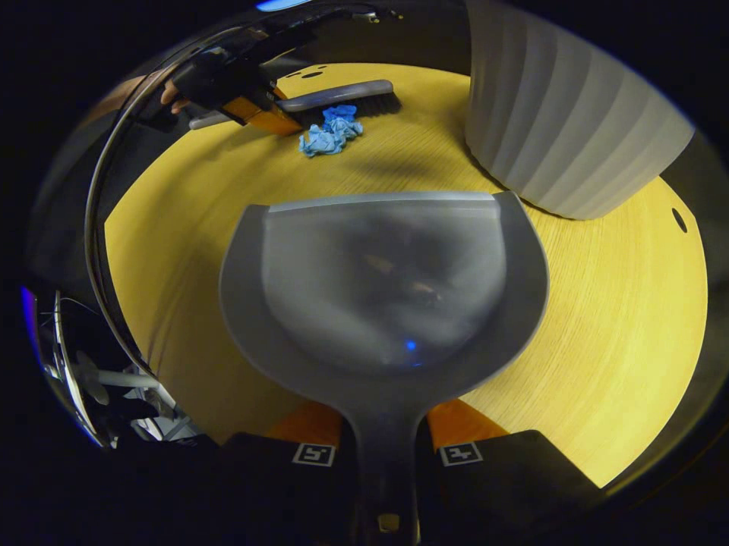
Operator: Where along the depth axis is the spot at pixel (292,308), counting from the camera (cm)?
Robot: approximately 16.2 cm
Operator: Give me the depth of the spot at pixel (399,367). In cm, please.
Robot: approximately 13.7 cm
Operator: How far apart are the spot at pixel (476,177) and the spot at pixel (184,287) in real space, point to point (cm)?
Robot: approximately 31.2 cm
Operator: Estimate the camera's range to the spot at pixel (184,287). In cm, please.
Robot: approximately 20.4 cm
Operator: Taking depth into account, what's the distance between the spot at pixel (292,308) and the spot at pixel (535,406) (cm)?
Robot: approximately 19.3 cm
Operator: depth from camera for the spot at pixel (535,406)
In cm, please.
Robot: approximately 11.4 cm
